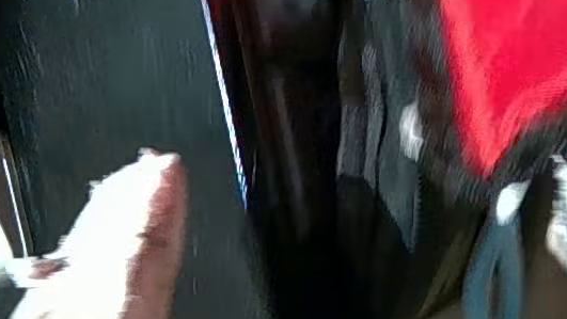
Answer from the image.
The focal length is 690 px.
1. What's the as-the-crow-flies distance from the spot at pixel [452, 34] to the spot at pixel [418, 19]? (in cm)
1.0 centimeters
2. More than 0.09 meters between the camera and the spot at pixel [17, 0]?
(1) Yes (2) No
(1)
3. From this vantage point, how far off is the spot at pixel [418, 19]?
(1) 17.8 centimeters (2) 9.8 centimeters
(1)
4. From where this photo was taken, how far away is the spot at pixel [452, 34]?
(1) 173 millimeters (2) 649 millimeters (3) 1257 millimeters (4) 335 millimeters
(1)
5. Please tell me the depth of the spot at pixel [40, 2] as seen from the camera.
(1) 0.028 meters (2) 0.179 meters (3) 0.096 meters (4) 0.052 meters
(2)
